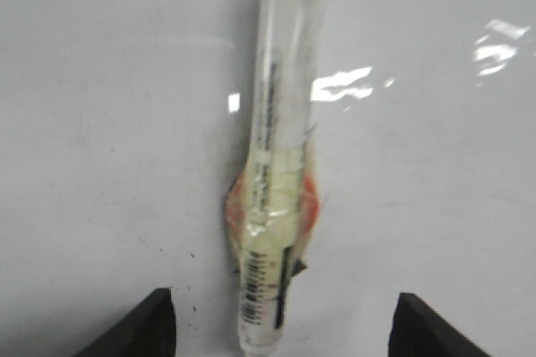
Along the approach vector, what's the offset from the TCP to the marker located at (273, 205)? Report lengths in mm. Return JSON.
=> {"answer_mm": 19}
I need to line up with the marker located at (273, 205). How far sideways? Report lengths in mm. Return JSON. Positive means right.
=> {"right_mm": -3}
